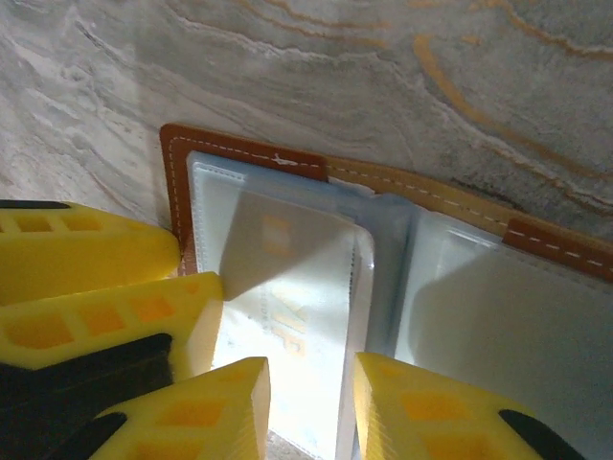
Q: Could you tell me how far apart the surface at 343,246 and the surface at 290,297 really are? Answer in a sentence.
A: The surface at 290,297 lies at a distance from the surface at 343,246 of about 2.5 cm.
Q: How far from the camera would you say the surface at 321,160 is? Answer in a sentence.
A: Relative to the camera, the surface at 321,160 sits at a depth of 9.3 cm.
Q: What's nearer the camera in this picture, the surface at 322,149 or the surface at 523,16? Answer in a sentence.
A: Of the surface at 322,149 and the surface at 523,16, the lower depth value goes to the surface at 523,16.
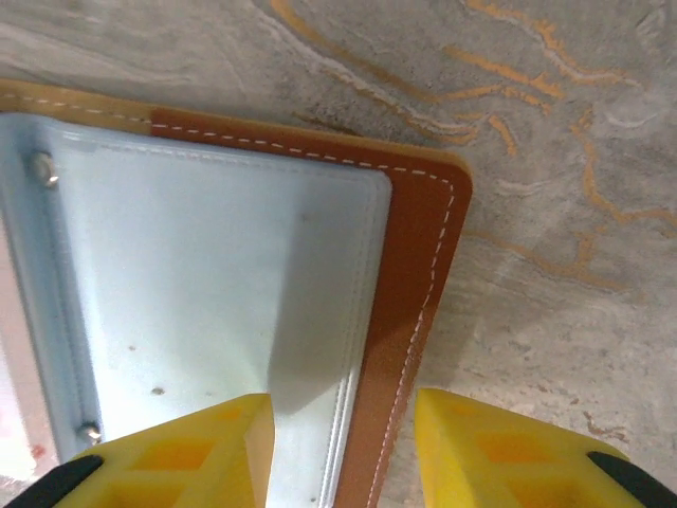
Q: Could you tell me how far apart the surface at 54,234 and the surface at 316,15 really are? Answer in a sentence.
A: The surface at 316,15 lies at a distance from the surface at 54,234 of about 6.9 cm.
Q: How far from the camera would you say the surface at 316,15 is? Answer in a sentence.
A: Relative to the camera, the surface at 316,15 sits at a depth of 7.0 cm.
Q: What's nearer the camera in this picture, the surface at 407,460 or the surface at 423,285? Answer in a sentence.
A: Of the surface at 407,460 and the surface at 423,285, the lower depth value goes to the surface at 423,285.
